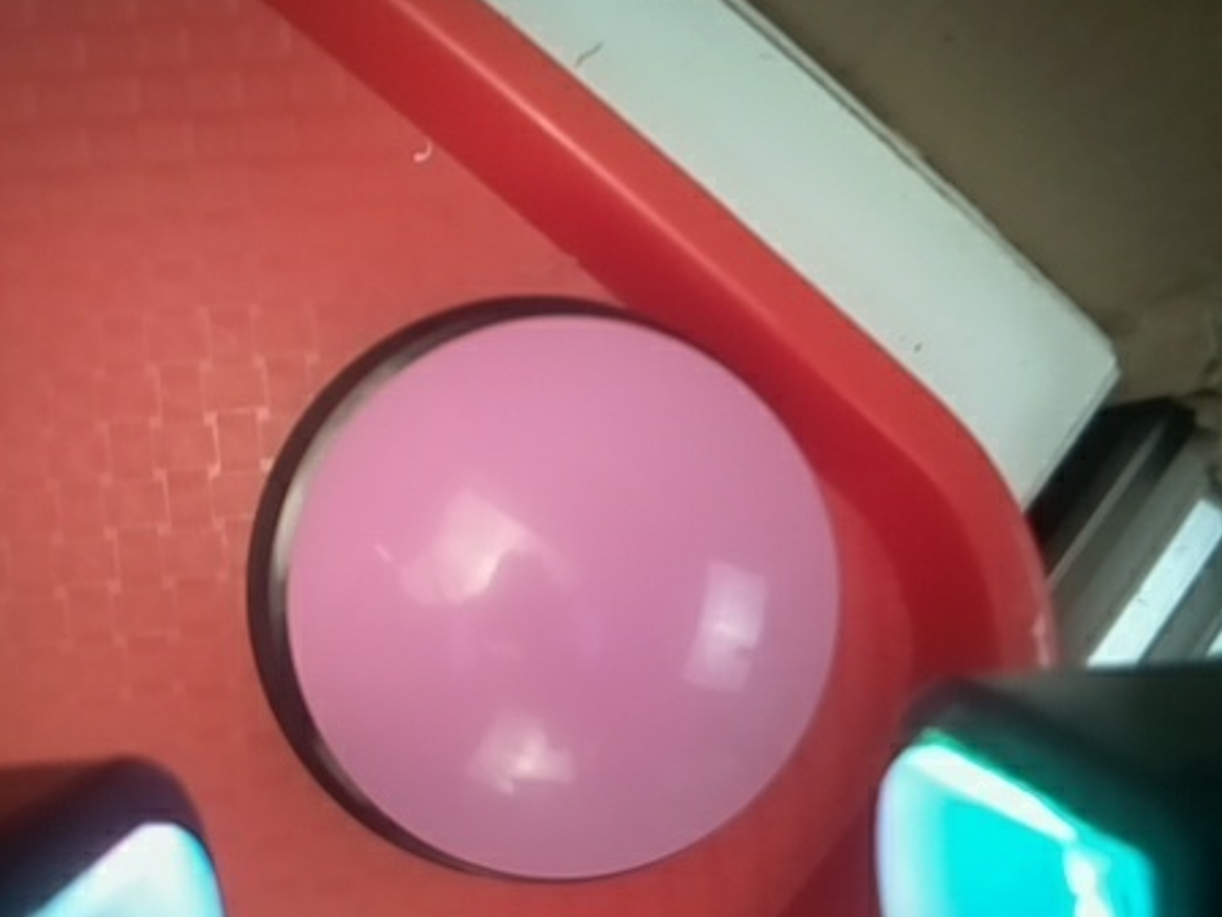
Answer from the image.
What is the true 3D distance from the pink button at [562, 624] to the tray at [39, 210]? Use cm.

10.7 cm or so.

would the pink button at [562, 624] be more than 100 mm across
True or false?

False.

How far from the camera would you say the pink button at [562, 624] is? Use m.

The pink button at [562, 624] sits about 0.110 m away.

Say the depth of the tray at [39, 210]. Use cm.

I'd say 13.8 cm.

